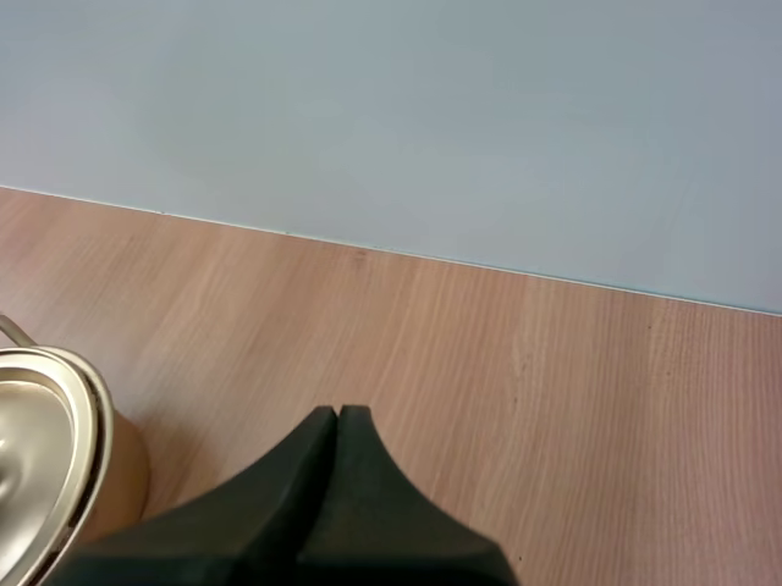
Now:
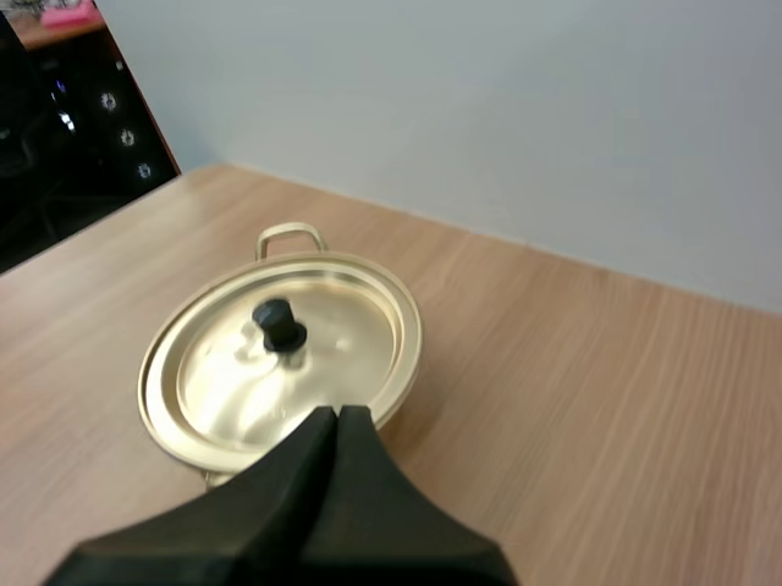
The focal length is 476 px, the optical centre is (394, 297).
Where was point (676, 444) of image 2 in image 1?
[414, 449]
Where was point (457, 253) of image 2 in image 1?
[215, 258]
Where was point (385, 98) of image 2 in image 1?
[65, 99]
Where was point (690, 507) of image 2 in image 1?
hidden
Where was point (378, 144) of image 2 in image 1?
[93, 148]
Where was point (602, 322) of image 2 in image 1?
[357, 318]
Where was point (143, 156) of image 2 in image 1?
out of view
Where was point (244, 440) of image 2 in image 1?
out of view
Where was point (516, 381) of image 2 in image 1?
[268, 412]
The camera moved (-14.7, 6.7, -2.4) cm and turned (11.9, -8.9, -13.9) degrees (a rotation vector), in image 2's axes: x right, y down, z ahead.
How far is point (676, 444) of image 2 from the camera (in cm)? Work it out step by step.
Match in image 1: (414, 449)
Lens distortion: small
With the camera's turn undone = (414, 449) rotated by (-11.9, 8.9, 13.9) degrees = (440, 580)
Shift in x = 440 - 676 = -236 px
Pixels from centre = 440 - 394 = 46 px
Depth = (focal length * move right - pixels from centre * move ahead) / shift = (476 * (-14.7) - 46 * (-2.4)) / (-236) = (-6997.2 - (-110.4)) / (-236) = -6886.8 / (-236) = 29.2 cm
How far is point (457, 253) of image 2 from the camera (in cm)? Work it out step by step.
Match in image 1: (215, 258)
Lens distortion: small
With the camera's turn undone = (215, 258) rotated by (-11.9, 8.9, 13.9) degrees = (297, 325)
Shift in x = 297 - 457 = -160 px
Pixels from centre = 297 - 394 = -97 px
Depth = (focal length * move right - pixels from centre * move ahead) / shift = (476 * (-14.7) - (-97) * (-2.4)) / (-160) = (-6997.2 - 232.8) / (-160) = -7230 / (-160) = 45.2 cm
